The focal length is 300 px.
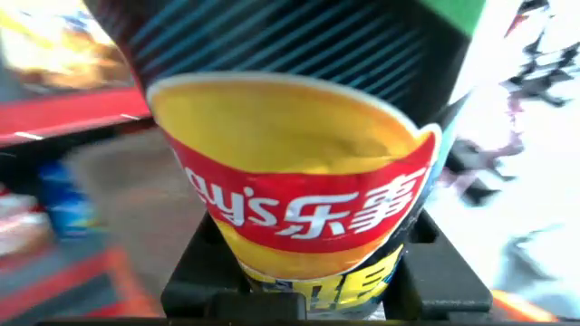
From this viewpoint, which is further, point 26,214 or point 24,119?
point 26,214

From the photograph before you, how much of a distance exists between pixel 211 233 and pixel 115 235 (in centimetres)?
30.2

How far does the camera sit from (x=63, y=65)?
0.33 metres

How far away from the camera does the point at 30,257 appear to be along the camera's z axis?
550mm

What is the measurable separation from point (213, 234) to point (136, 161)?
1.279 feet

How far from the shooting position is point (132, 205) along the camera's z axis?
1.420ft

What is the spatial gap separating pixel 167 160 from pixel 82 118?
12.5 centimetres

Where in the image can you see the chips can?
[299,181]

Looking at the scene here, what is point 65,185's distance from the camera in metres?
0.57

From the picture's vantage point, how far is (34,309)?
21.42 inches

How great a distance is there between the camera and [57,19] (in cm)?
30.2

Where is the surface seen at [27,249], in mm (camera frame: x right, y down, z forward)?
(-465, 155, 534)

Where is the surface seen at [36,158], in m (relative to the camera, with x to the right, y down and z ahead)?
(-0.461, -0.009, 0.548)

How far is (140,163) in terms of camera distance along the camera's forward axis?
43.2 cm

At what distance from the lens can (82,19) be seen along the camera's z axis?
317 mm

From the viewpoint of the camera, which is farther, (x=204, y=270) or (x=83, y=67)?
(x=83, y=67)

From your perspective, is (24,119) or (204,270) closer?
(204,270)
